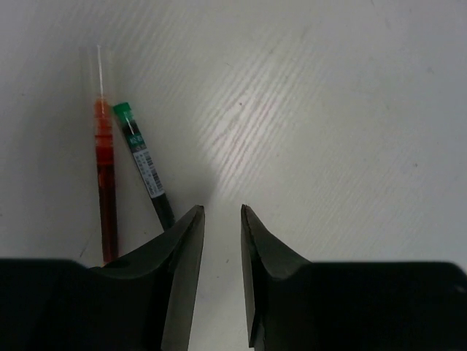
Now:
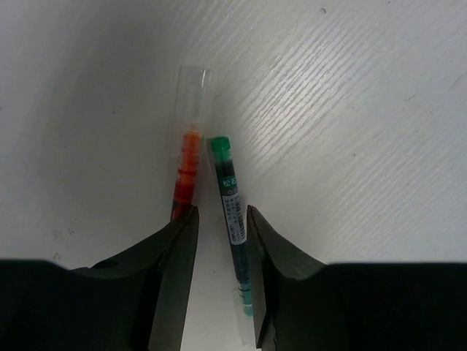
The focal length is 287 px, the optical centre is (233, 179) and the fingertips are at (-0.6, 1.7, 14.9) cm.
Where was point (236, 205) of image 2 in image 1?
[147, 160]
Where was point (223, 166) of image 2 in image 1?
[127, 126]
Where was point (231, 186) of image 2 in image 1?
[138, 142]
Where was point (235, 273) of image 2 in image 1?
[161, 224]
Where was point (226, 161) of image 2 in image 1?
[129, 121]
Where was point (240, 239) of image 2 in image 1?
[157, 191]
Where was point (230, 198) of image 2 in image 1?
[140, 154]
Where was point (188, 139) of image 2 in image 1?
[98, 106]
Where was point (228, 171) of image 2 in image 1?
[132, 130]
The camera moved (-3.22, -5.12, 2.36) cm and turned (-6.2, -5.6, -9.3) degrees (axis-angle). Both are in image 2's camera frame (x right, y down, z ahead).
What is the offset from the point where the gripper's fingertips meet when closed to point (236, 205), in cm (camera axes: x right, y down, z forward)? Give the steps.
In image 1: (147, 160)
Lens distortion: small
Without the rotation = (147, 160) rotated by (6.2, 5.6, 9.3) degrees = (182, 118)
Shift in y = 118 − 205 = -87 px
Pixels from centre = 118 − 179 = -61 px
Depth = (focal length × move down − pixels from centre × move ahead) ÷ shift = (287 × (-5.12) − (-61) × 2.36) ÷ (-87) = (-1469.44 − (-143.96)) ÷ (-87) = -1325.48 ÷ (-87) = 15.2 cm
Right of the camera = (x − centre x) × depth ÷ focal length = (236 − 233) × 15.2 ÷ 287 = 0.2 cm
Down from the camera = (y − centre y) × depth ÷ focal length = (205 − 179) × 15.2 ÷ 287 = 1.4 cm
From the fingertips = (right, down, depth) − fingertips = (0.2, 1.4, 15.2) − (-0.6, 1.7, 14.9) = (0.8, -0.3, 0.3) cm
Between the fingers? yes
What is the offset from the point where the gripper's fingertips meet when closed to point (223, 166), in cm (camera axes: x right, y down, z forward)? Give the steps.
In image 1: (127, 126)
Lens distortion: small
Without the rotation = (127, 126) rotated by (6.2, 5.6, 9.3) degrees = (168, 81)
Shift in y = 81 − 166 = -85 px
Pixels from centre = 81 − 179 = -98 px
Depth = (focal length × move down − pixels from centre × move ahead) ÷ shift = (287 × (-5.12) − (-98) × 2.36) ÷ (-85) = (-1469.44 − (-231.28)) ÷ (-85) = -1238.16 ÷ (-85) = 14.6 cm
Right of the camera = (x − centre x) × depth ÷ focal length = (223 − 233) × 14.6 ÷ 287 = -0.5 cm
Down from the camera = (y − centre y) × depth ÷ focal length = (166 − 179) × 14.6 ÷ 287 = -0.7 cm
From the fingertips = (right, down, depth) − fingertips = (-0.5, -0.7, 14.6) − (-0.6, 1.7, 14.9) = (0.1, -2.4, -0.3) cm
Between the fingers? no
